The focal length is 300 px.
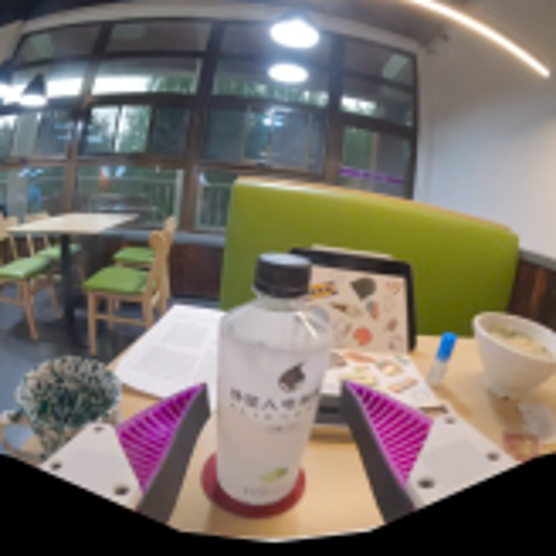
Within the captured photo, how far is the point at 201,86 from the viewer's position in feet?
8.025

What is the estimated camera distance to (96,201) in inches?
104.15

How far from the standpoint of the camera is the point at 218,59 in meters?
2.370

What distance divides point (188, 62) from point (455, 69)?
2.629m

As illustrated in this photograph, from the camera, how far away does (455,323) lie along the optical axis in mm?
1101

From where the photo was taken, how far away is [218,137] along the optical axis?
263.8cm

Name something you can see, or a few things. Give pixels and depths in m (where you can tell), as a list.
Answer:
- pale bowl (517, 347)
- round red coaster (255, 510): 0.177 m
- clear plastic water bottle (269, 381)
- small potted plant (62, 398): 0.172 m

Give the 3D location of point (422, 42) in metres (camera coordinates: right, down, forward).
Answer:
(1.633, -2.640, 2.173)

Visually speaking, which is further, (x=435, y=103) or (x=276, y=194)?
(x=435, y=103)

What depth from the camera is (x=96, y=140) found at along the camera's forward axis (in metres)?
2.461

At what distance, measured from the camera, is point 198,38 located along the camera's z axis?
224.6 centimetres

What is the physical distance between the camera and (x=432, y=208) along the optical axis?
1.030 m

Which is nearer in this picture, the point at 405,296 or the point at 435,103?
the point at 405,296

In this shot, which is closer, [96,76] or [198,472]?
[198,472]

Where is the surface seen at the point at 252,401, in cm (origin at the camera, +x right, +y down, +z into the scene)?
(-1.2, 6.1, 13.6)

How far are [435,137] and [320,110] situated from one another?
119.2cm

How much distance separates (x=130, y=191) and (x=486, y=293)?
308.5cm

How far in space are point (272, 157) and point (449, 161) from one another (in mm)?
1678
